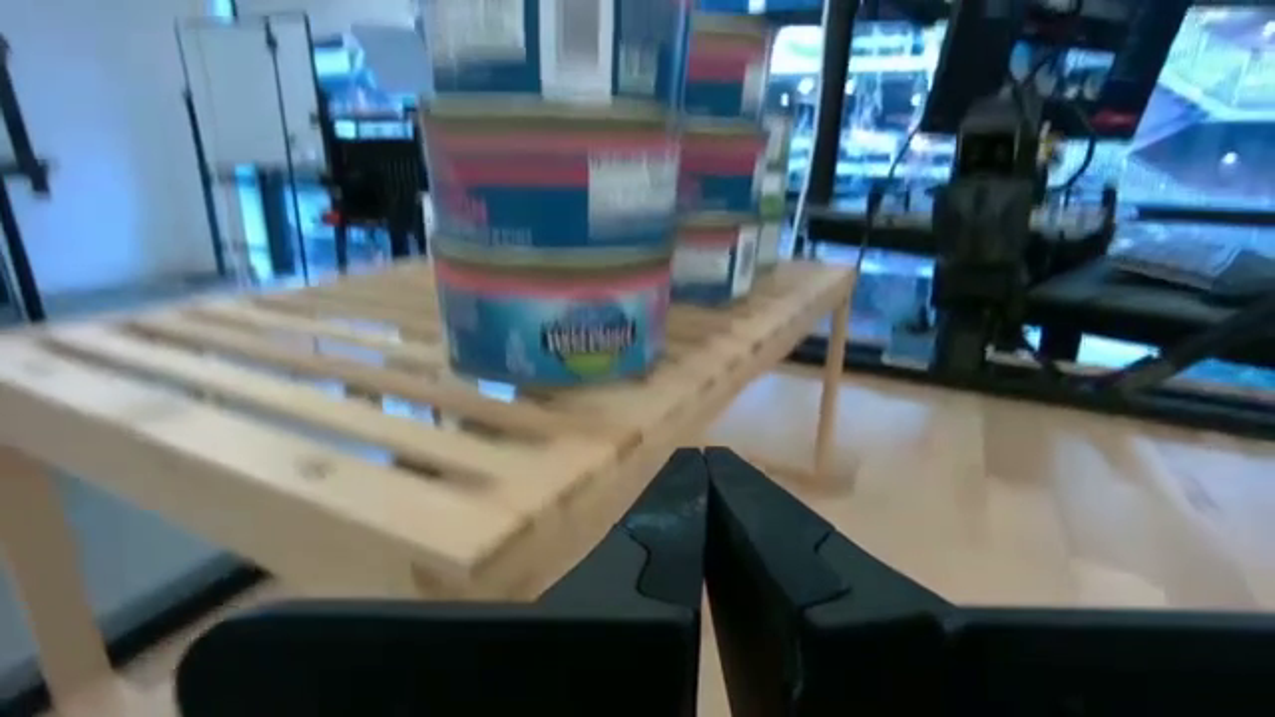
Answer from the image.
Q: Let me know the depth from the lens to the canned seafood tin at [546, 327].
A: 19.5 cm, roughly.
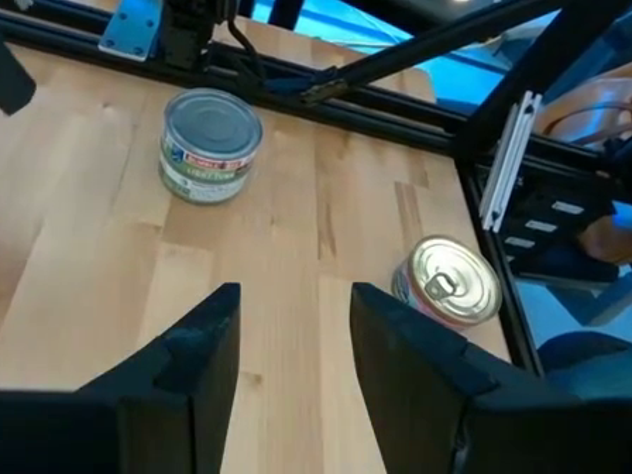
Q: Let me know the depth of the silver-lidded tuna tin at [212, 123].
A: 37.9 cm, roughly.
